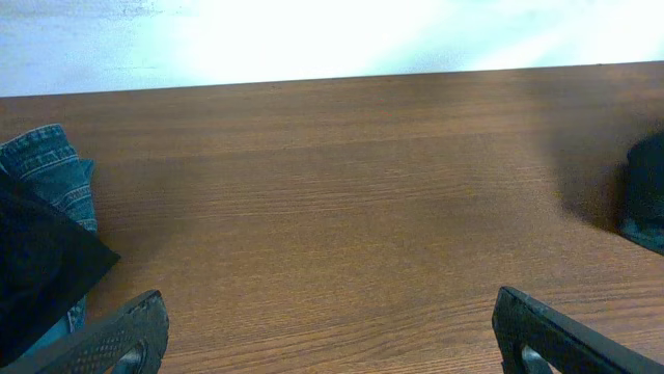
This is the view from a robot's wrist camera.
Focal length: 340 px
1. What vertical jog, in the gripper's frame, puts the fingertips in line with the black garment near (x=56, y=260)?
down: 9.8 centimeters
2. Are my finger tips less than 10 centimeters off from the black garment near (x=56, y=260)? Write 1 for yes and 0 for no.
0
